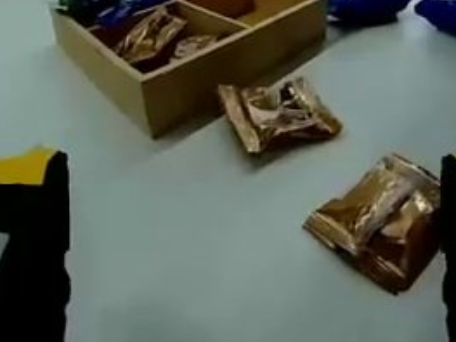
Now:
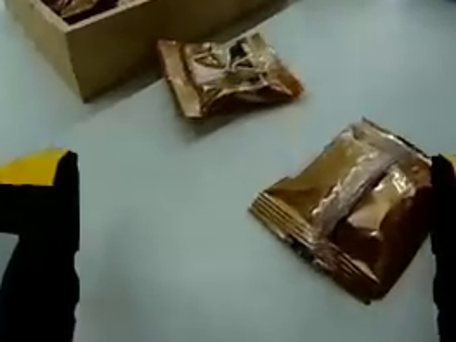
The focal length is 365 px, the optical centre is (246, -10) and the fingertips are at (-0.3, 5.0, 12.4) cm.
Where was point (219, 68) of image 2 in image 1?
[271, 109]
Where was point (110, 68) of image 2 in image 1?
[174, 109]
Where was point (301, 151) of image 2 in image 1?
[343, 178]
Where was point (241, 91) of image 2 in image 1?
[293, 129]
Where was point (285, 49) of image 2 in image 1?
[324, 90]
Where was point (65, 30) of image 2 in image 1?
[139, 79]
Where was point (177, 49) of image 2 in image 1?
[234, 93]
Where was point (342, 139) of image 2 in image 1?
[376, 170]
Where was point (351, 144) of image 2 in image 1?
[383, 174]
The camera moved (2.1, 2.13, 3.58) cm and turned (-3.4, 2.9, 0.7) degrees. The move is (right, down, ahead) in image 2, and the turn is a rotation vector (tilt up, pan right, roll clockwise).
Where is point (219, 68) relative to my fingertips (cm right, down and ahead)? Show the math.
Same point in image 1: (271, 109)
Lens distortion: small
Without the rotation = (271, 109) rotated by (3.4, -2.9, -0.7) degrees = (254, 85)
Parallax in x = 254 - 219 = 35 px
Pixels from centre = 254 - 246 = 8 px
Depth = (focal length * move right - pixels from centre * move ahead) / parallax = (365 * 2.1 - 8 * 3.58) / 35 = (766.5 - 28.64) / 35 = 737.86 / 35 = 21.1 cm
Right of the camera = (x - centre x) * depth / focal length = (219 - 246) * 21.1 / 365 = -1.6 cm
Down from the camera = (y - centre y) * depth / focal length = (68 - (-10)) * 21.1 / 365 = 4.5 cm
Offset = (right, down, depth) - fingertips = (-1.6, 4.5, 21.1) - (-0.3, 5.0, 12.4) = (-1.3, -0.5, 8.7) cm
Would closing now pinch that exact spot? no
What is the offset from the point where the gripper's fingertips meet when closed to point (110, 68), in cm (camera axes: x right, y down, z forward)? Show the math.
Same point in image 1: (174, 109)
Lens distortion: too large to triangulate
Depth by eye ≈ 20.1 cm
Right of the camera ≈ -8.1 cm
Down from the camera ≈ 4.6 cm
Offset = (right, down, depth) - fingertips = (-8.1, 4.6, 20.1) - (-0.3, 5.0, 12.4) = (-7.8, -0.4, 7.7) cm
Would closing now pinch that exact spot? no
